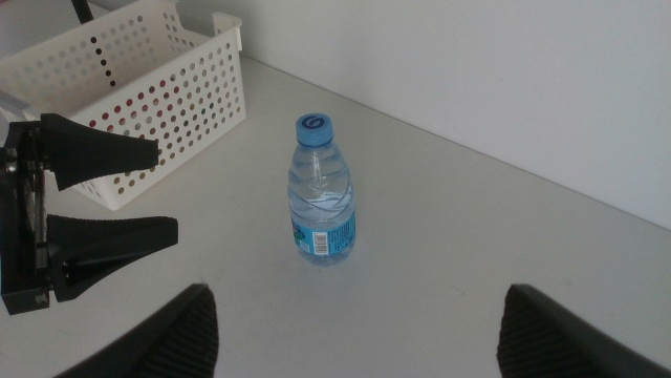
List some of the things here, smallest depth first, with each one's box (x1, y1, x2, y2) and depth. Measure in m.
1. clear plastic water bottle: [287, 113, 355, 266]; 0.428 m
2. white plastic basket: [0, 0, 246, 210]; 0.702 m

